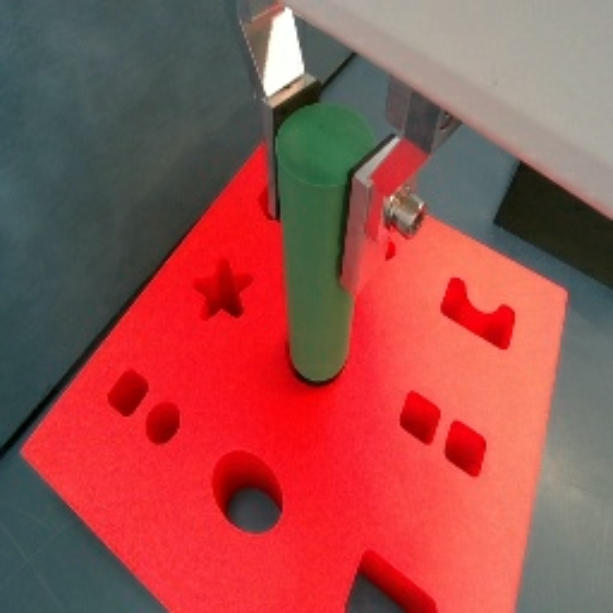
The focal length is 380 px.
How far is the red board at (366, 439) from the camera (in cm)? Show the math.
Actual span ≈ 23.2 cm
Endpoints: (109, 338), (530, 504)
Apparent span = √((530 - 109)² + (504 - 338)²) = 453 px
Depth = focal length · actual span / apparent span = 380 · 23.2 / 453 = 19.5 cm
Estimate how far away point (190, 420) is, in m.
0.196
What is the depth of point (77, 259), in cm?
26.1
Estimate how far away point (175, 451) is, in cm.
18.9
